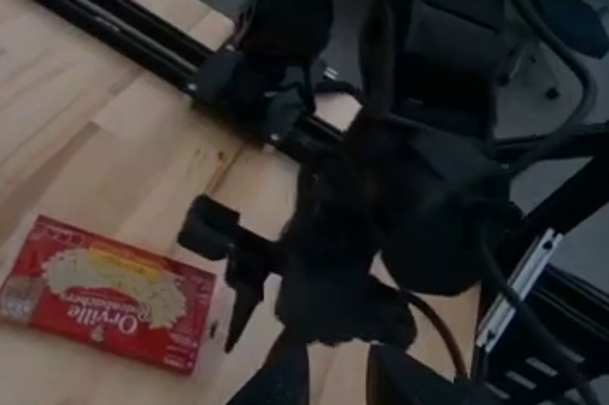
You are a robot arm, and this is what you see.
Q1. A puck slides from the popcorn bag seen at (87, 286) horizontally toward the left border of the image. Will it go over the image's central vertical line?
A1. No.

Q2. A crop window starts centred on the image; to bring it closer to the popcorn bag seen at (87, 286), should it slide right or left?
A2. Left.

